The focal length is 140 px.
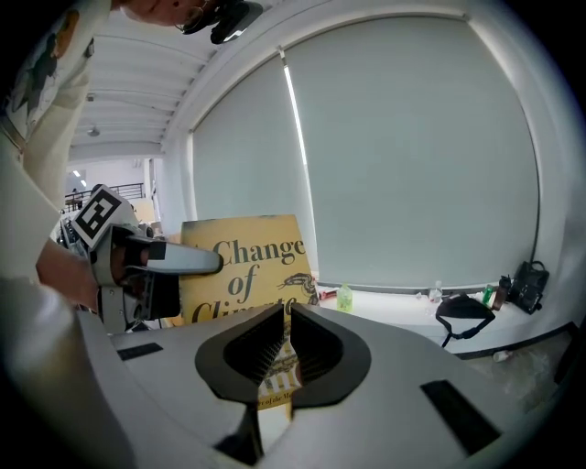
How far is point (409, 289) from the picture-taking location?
0.554 meters

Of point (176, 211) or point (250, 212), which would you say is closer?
point (250, 212)

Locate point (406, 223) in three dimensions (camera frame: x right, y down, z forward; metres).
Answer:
(0.512, -0.050, 0.525)

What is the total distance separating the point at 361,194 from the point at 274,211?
0.500m

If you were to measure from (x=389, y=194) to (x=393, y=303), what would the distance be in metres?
0.504

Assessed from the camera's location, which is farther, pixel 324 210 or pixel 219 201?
pixel 219 201

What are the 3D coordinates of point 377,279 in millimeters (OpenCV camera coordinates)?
(470, 253, 679)

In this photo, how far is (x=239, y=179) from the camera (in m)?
0.891

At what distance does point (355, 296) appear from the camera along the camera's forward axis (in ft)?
2.194

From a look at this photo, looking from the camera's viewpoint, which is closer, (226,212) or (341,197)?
(341,197)

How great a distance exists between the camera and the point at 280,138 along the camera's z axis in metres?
0.661

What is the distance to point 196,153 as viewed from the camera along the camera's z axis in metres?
1.007

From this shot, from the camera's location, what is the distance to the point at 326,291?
2.483 ft

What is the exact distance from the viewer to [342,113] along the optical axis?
48.4 centimetres

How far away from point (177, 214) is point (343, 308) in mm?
2020

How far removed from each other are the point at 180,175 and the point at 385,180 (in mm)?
1838

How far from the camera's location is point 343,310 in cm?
61.6
